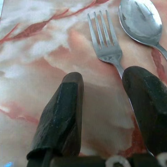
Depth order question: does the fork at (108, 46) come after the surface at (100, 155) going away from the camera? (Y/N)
Y.
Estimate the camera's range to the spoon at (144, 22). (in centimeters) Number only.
12.1
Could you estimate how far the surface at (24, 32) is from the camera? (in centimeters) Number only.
14.2
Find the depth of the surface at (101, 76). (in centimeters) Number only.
11.5
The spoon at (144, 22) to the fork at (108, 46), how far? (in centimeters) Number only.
3.9
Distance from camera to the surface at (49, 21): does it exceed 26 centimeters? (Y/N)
N.
